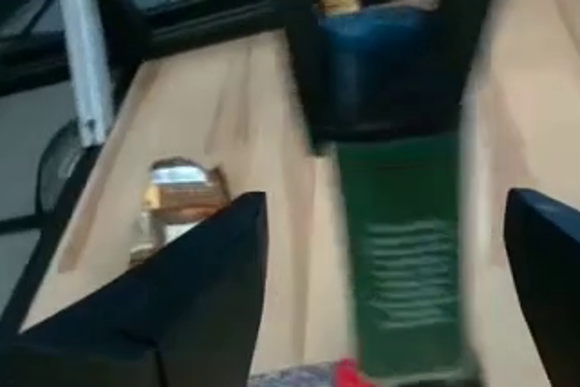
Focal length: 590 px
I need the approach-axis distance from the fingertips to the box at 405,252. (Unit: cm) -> The along-axis distance from the fingertips to the box at 405,252 works out to 1.1 centimeters.
